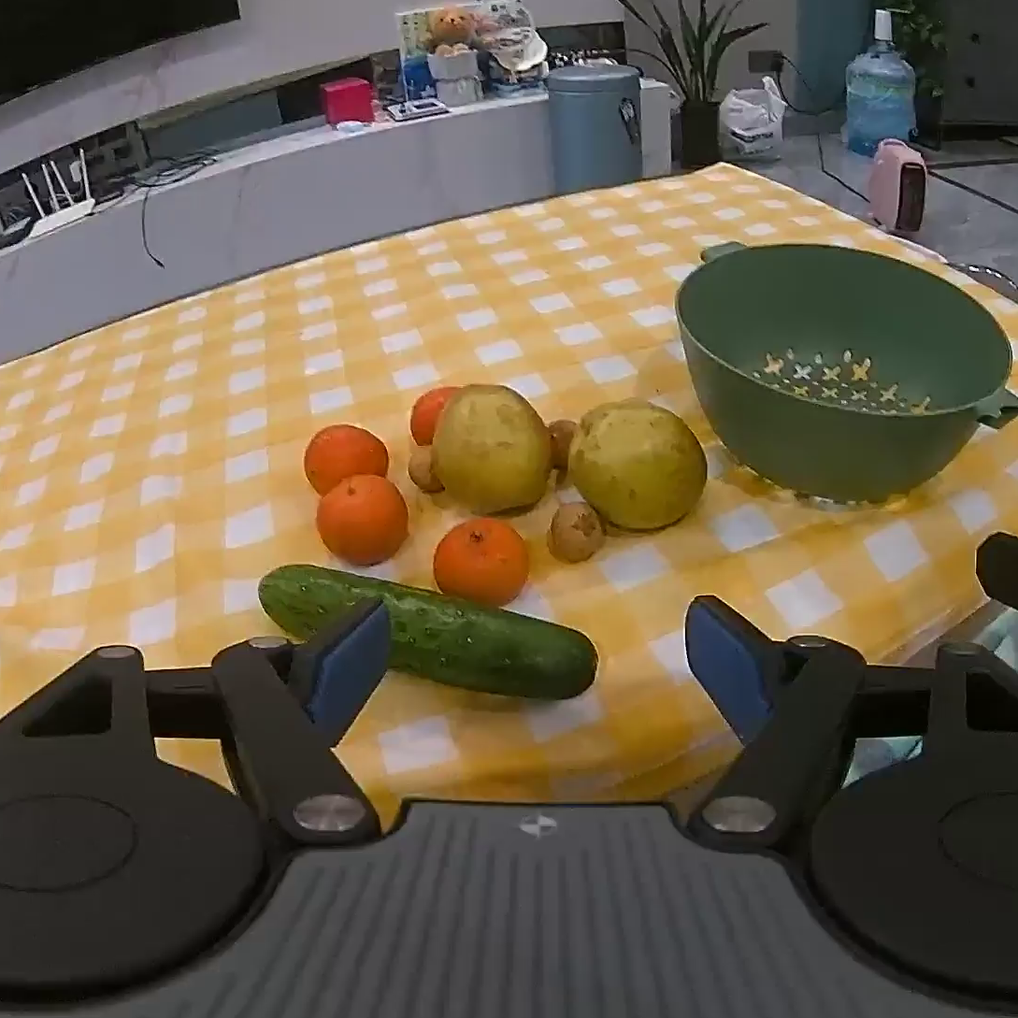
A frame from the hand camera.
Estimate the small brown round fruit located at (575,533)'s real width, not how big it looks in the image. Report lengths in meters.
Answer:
roughly 0.028 m
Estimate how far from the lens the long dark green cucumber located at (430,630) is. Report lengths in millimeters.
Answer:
275 mm, roughly.
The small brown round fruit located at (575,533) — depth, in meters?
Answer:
It's roughly 0.334 m from the lens.
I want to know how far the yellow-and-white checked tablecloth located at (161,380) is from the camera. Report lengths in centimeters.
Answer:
The camera is 53.5 cm from the yellow-and-white checked tablecloth located at (161,380).
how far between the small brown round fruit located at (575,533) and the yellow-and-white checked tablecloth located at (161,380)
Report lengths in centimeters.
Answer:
Estimated: 40.6 cm.
